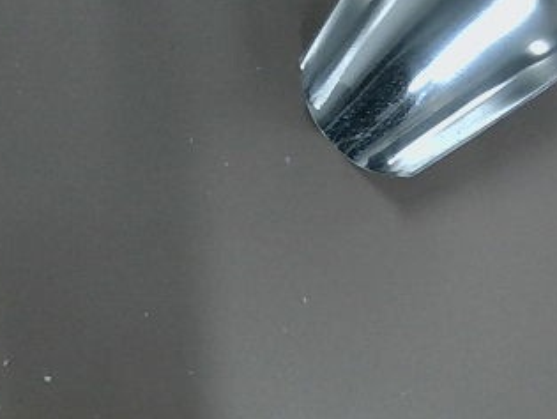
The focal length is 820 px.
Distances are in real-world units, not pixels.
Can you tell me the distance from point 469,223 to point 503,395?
0.261 feet

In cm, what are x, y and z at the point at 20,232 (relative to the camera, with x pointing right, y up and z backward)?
(-11.3, -1.0, -37.7)

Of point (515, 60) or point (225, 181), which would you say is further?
point (225, 181)

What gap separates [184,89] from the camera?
372 mm

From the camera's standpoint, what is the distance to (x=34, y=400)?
0.38 meters

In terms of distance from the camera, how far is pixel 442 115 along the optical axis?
1.126 ft

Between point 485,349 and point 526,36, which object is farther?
point 485,349

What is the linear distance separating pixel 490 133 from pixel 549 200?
0.04 meters

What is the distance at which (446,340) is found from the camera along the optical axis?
36.3 centimetres

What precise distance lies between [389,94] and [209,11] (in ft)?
0.30

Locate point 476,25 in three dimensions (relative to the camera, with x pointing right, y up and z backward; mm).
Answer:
(84, 78, -342)

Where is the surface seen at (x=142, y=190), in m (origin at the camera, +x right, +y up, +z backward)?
(-0.060, 0.009, -0.373)

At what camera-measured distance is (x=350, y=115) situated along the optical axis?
1.162 feet

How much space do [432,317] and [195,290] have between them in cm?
10.7

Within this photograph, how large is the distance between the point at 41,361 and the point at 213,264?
0.09m

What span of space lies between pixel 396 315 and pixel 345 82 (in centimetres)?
10.7

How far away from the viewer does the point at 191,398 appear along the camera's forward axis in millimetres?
371

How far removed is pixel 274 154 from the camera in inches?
14.54

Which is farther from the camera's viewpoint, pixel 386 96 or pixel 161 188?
pixel 161 188

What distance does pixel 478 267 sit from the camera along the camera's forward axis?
363mm

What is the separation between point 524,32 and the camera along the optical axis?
1.114 ft
